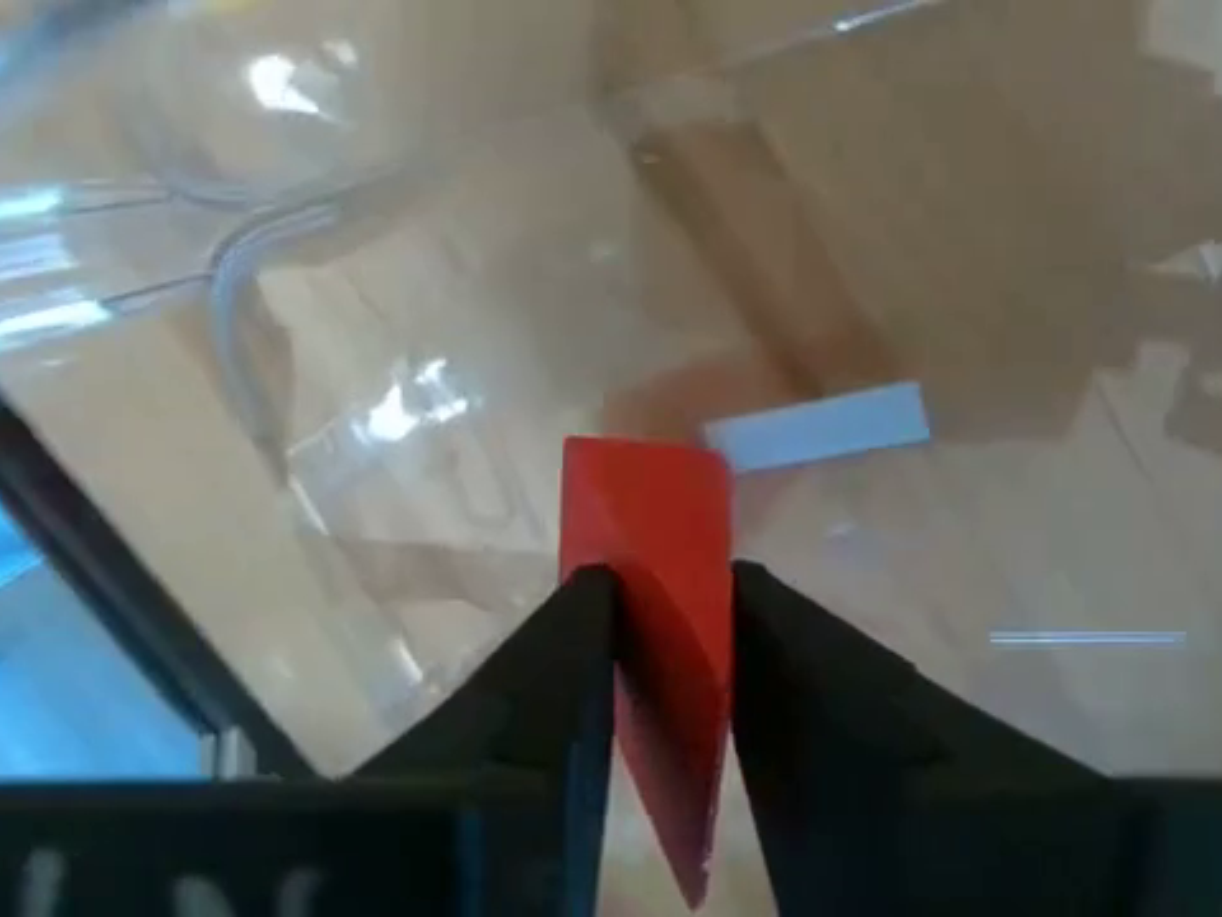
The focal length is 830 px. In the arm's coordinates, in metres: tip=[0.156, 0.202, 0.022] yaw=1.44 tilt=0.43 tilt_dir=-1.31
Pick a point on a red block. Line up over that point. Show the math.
Red block: at (650, 574)
Spot straight below the gripper: (733, 493)
Gap right in the picture ≈ 0.000 m
Gap up in the picture ≈ 0.014 m, ignoring height (the point only appears below the landing spot because of the viewpoint)
Picture right, in the arm's axes = (cos(yaw), sin(yaw)) = (cos(1.44), sin(1.44)) = (0.130, 0.991)
Picture up, in the arm's axes = (-sin(yaw), cos(yaw)) = (-0.991, 0.130)
Move = gap right * picture right + gap up * picture up = 0.000 * (0.130, 0.991) + 0.014 * (-0.991, 0.130) = (-0.014, 0.002) m
Target = tip + move = (0.156, 0.202) + (-0.014, 0.002) = (0.142, 0.204) m
Length of the move = sqrt((-0.014)^2 + 0.002^2) = 0.014 m
Already lined up (within 0.02 m)? 0.014 < 0.02, so yes
